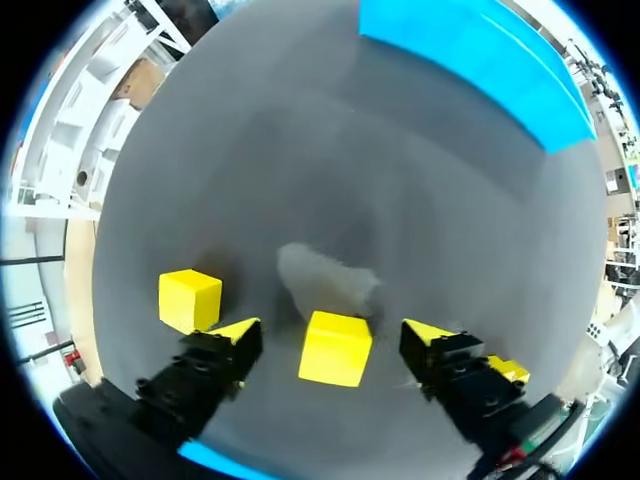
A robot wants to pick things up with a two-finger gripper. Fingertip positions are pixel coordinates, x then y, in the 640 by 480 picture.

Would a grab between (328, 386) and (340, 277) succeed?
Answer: Yes

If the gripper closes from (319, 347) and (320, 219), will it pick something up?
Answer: No

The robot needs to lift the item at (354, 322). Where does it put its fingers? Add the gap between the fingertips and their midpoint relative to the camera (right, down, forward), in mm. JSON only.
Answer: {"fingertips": [[289, 330], [378, 346]], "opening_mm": 53, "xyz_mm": [3, 54, 112]}

